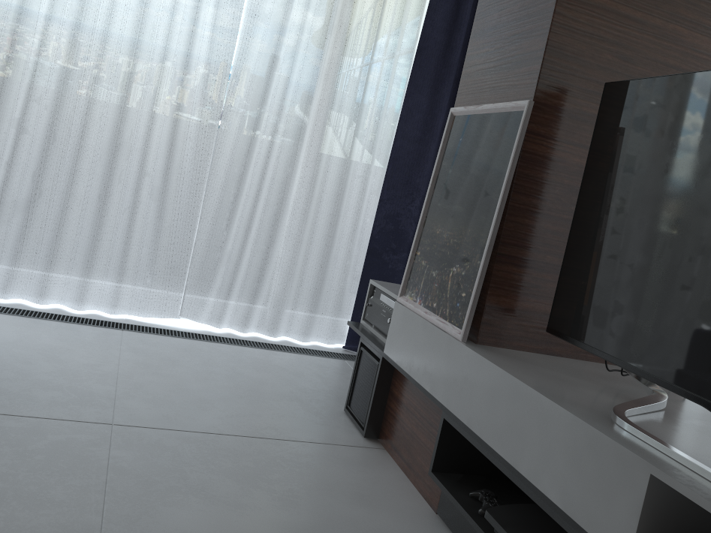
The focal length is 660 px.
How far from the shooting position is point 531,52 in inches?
73.5

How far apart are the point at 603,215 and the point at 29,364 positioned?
1.97 meters

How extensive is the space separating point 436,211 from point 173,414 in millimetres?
1103

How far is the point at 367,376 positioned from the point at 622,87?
4.38 feet

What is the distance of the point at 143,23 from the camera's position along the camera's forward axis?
297cm

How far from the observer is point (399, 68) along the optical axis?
346 centimetres

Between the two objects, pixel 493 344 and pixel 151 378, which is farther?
pixel 151 378

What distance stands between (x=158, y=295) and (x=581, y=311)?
2179mm

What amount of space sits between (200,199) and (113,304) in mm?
644

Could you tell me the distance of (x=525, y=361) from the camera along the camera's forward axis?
5.98 feet

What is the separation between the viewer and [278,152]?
336 cm

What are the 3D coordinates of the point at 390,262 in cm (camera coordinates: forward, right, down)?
(358, 19, -2)

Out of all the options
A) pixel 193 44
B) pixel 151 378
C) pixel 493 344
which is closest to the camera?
pixel 493 344

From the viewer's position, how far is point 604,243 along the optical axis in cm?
169

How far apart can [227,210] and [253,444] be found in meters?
1.43

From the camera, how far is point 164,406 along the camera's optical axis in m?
2.28

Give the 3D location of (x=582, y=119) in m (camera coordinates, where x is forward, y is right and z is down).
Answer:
(1.88, 0.65, -0.42)

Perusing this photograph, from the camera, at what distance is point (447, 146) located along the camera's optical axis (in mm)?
2256

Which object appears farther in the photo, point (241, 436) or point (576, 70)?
point (241, 436)

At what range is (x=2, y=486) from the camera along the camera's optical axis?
159 centimetres

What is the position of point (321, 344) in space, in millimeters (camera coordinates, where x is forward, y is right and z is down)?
(3596, -181, 417)

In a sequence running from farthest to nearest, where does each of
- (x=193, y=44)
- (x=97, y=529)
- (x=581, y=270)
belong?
1. (x=193, y=44)
2. (x=581, y=270)
3. (x=97, y=529)

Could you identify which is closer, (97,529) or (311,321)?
(97,529)
